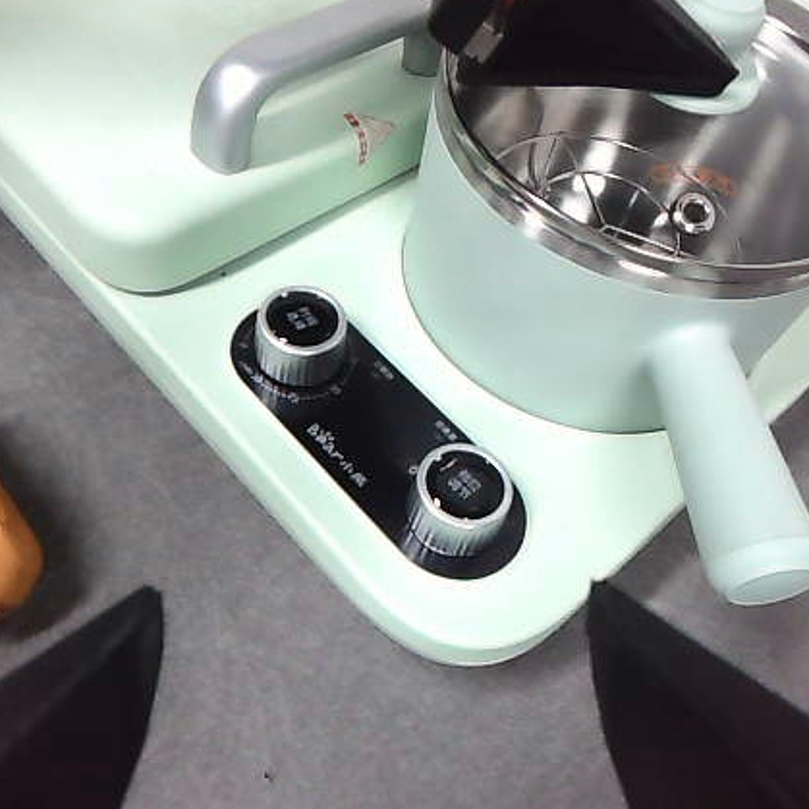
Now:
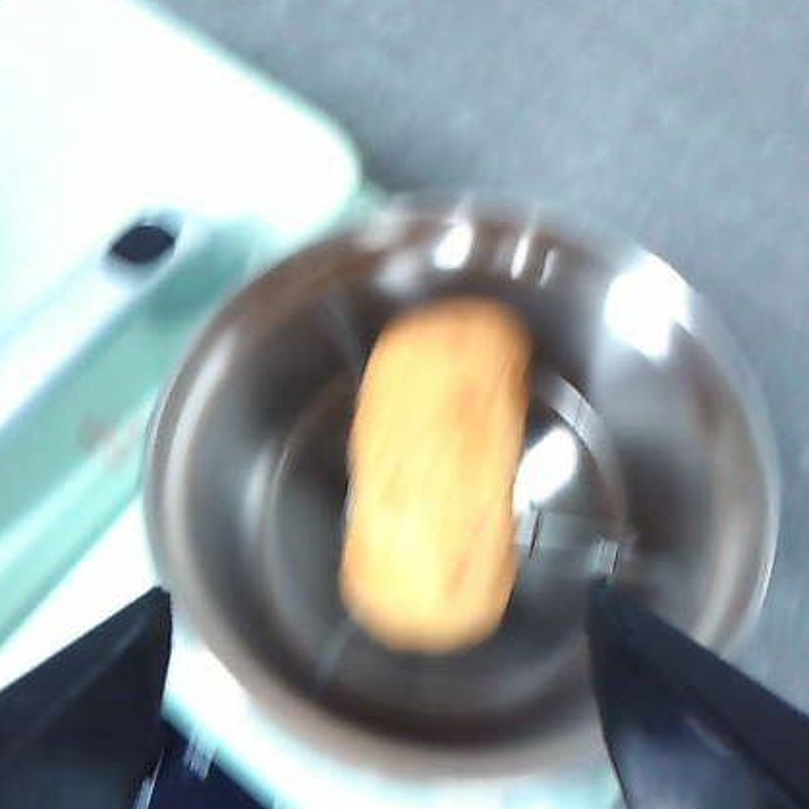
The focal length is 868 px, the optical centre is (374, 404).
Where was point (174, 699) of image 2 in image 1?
[368, 331]
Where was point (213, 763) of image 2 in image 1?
[397, 371]
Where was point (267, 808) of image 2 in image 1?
[437, 407]
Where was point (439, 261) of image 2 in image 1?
hidden
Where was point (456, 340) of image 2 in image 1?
hidden
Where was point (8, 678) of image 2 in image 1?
[238, 293]
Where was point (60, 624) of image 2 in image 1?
[283, 270]
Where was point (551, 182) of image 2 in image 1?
hidden
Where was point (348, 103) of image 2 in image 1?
hidden
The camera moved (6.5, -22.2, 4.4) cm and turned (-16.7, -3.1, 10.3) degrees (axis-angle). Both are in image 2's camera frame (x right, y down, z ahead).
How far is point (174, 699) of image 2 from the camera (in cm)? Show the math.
Same point in image 1: (368, 331)
Lens distortion: small
Corrected for the turn = (368, 331) rotated by (16.7, 3.1, -10.3) degrees = (378, 61)
Shift in y = 61 - 699 = -638 px
Pixels from centre = 61 - 404 = -343 px
Depth = (focal length * move down - pixels from centre * move ahead) / shift = (868 * (-22.2) - (-343) * 4.4) / (-638) = (-19269.6 - (-1509.2)) / (-638) = -17760.4 / (-638) = 27.8 cm
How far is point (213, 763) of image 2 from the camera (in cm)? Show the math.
Same point in image 1: (397, 371)
Lens distortion: small
Corrected for the turn = (397, 371) rotated by (16.7, 3.1, -10.3) degrees = (416, 100)
Shift in y = 100 - 763 = -663 px
Pixels from centre = 100 - 404 = -304 px
Depth = (focal length * move down - pixels from centre * move ahead) / shift = (868 * (-22.2) - (-304) * 4.4) / (-663) = (-19269.6 - (-1337.6)) / (-663) = -17932 / (-663) = 27.0 cm
